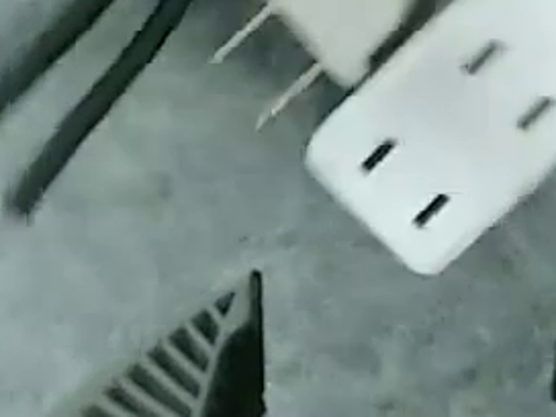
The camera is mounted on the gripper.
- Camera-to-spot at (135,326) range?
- Close to 15.9 cm.
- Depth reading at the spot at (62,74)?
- The camera is 14.5 cm from the spot at (62,74).
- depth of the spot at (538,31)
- 12.8 cm or so.
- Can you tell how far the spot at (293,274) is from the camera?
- Estimated at 15.2 cm.
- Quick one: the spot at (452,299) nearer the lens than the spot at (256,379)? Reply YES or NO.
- NO
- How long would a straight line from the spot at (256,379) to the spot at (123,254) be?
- Around 4.5 cm.
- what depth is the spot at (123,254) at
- That's 15.5 cm.
